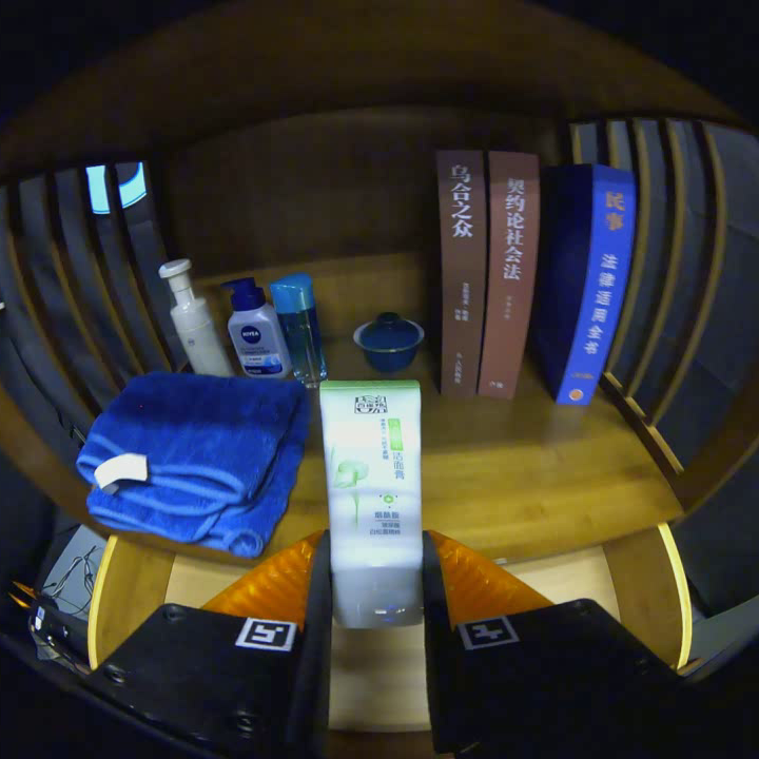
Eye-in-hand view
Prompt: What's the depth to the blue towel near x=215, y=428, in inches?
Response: 9.7 inches

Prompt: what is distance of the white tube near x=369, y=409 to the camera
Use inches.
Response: 4.9 inches

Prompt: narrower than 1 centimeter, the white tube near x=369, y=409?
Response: No

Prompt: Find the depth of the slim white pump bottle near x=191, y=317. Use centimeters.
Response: 32.0 centimeters

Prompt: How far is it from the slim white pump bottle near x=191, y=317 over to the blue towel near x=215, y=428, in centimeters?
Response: 16.1 centimeters

